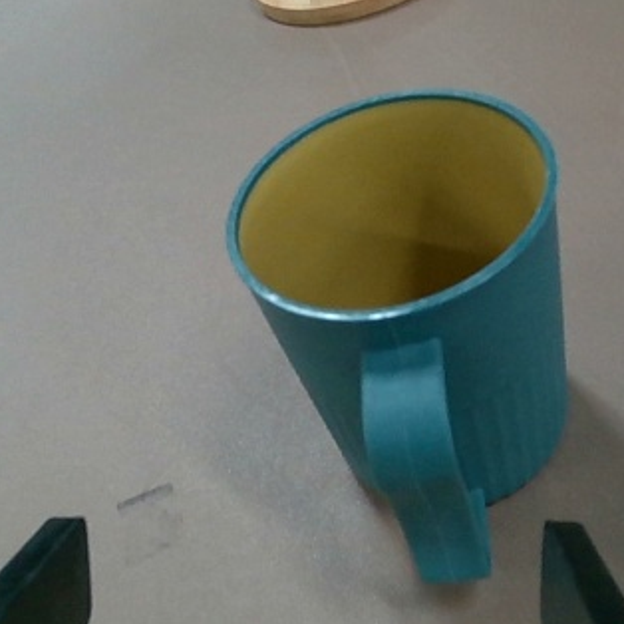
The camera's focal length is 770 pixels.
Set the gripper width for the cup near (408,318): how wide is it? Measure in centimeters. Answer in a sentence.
Side to side, the width of the cup near (408,318) is about 7.1 cm.
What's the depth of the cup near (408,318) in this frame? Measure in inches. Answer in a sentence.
The cup near (408,318) is at a depth of 6.4 in.
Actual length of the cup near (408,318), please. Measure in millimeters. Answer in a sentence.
From one end to the other, the cup near (408,318) is roughly 121 mm.
